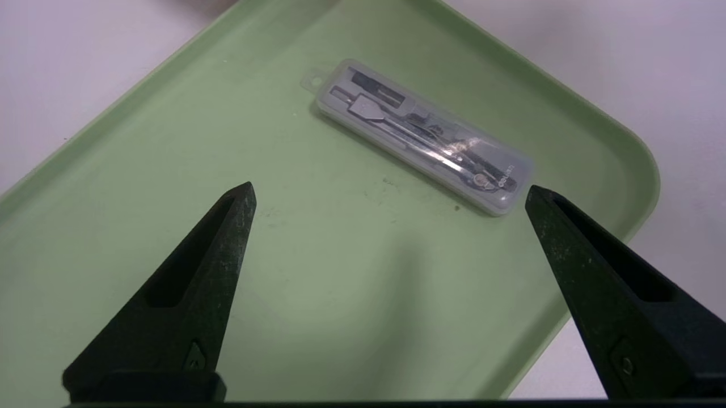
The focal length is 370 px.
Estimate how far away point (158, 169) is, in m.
0.220
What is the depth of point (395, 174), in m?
0.211
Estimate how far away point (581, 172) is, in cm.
20.6
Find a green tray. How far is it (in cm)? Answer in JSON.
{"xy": [169, 169], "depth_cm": 21.9}
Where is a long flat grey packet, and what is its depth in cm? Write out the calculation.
Location: (422, 136)
Edges: (402, 160), (434, 105)
Apparent size = sqrt((434 - 402)^2 + (160 - 105)^2) = 64 px
Physical size: about 3.7 cm
Depth = focal length * physical size / apparent size = 370 * 3.7 / 64 = 21.4 cm
